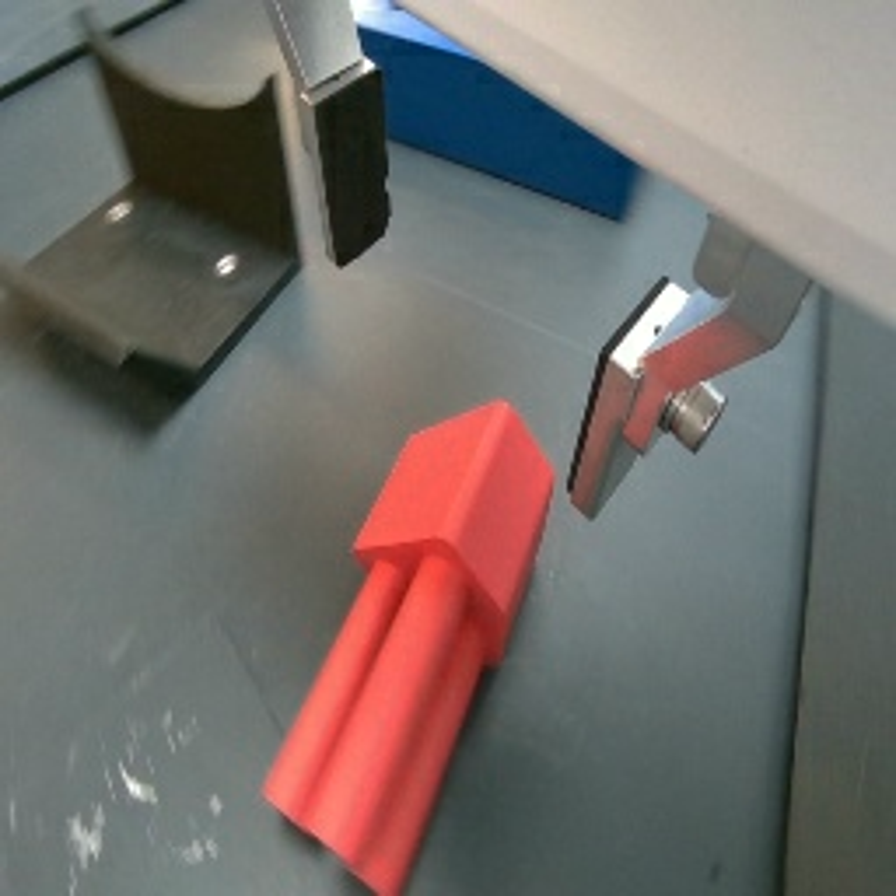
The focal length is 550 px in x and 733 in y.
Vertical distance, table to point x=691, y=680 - 0.0 cm
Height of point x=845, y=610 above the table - 1.7 cm
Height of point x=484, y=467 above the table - 5.5 cm
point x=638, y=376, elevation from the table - 10.1 cm
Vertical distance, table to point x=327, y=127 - 10.7 cm
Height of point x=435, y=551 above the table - 4.7 cm
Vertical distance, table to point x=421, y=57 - 4.4 cm
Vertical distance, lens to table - 17.7 cm
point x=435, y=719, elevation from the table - 1.9 cm
